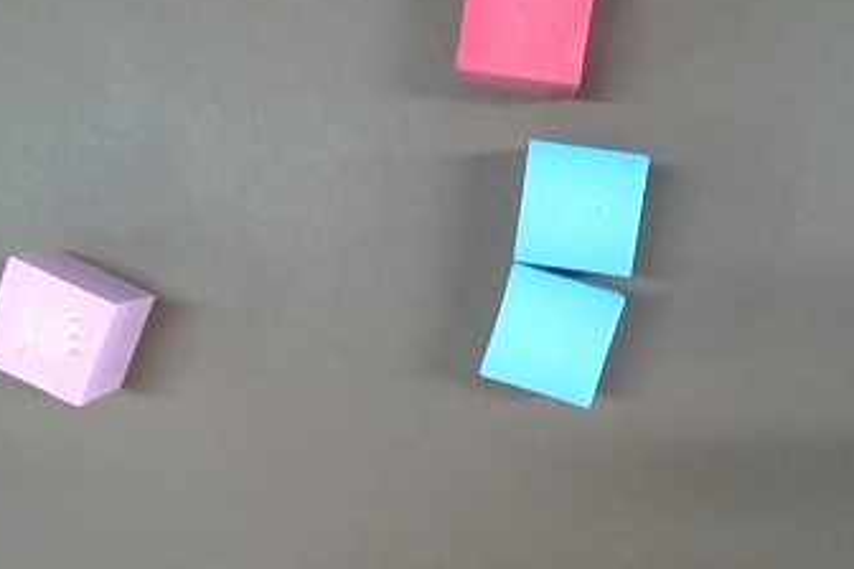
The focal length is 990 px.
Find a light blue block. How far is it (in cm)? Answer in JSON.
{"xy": [555, 323], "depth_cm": 50.2}
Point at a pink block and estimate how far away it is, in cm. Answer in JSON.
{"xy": [62, 326], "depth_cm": 51.6}
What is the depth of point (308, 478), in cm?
58.7
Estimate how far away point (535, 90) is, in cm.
52.2
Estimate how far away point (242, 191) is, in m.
0.56
